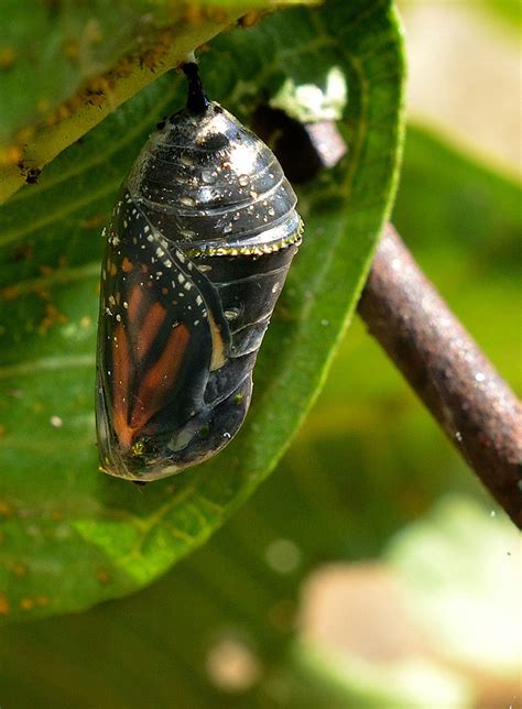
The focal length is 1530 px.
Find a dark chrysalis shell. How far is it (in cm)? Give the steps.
Position in the image: (188, 288)
Edge pixels: (152, 477), (195, 67)
Size in pixels = sqrt((195 - 152)**2 + (477 - 67)**2) = 412 px
Real size ~ 2.8 cm
Depth = focal length * real size / size in pixels = 1530 * 2.8 / 412 = 10.4 cm
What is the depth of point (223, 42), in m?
0.106
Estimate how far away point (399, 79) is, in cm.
10.5
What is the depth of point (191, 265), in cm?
10.4
